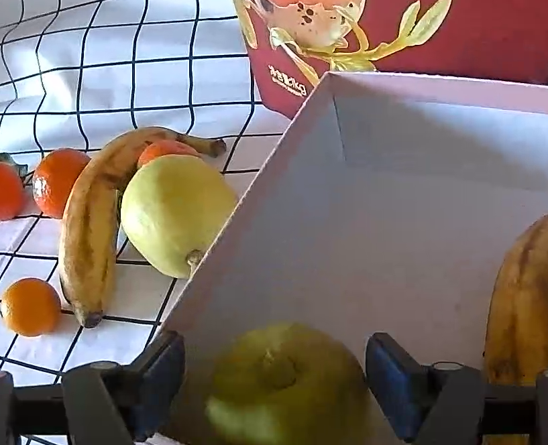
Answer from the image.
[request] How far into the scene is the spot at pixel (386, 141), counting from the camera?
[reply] approx. 258 mm
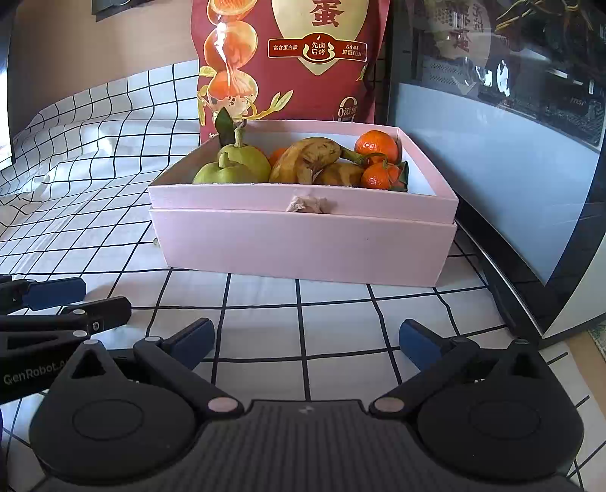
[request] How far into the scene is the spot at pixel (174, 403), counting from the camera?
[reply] approx. 52 mm
